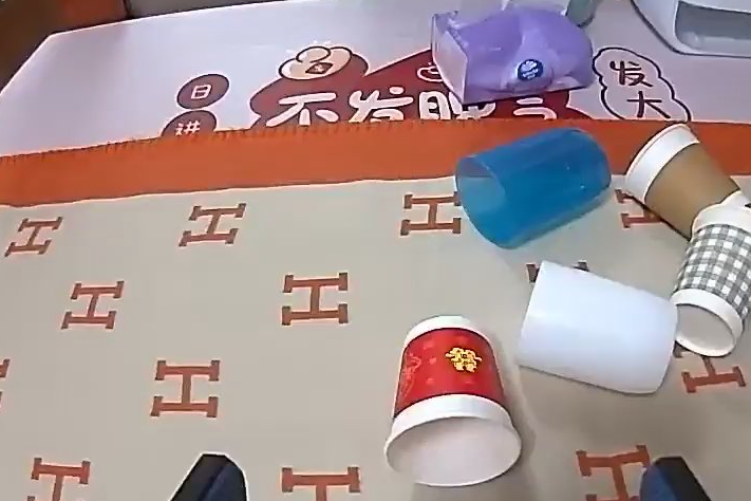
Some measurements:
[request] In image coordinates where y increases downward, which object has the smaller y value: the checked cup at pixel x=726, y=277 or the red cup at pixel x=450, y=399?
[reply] The checked cup
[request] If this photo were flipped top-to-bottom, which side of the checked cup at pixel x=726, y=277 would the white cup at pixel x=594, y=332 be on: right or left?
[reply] Left
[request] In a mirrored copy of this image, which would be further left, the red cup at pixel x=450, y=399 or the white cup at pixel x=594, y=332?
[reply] The white cup
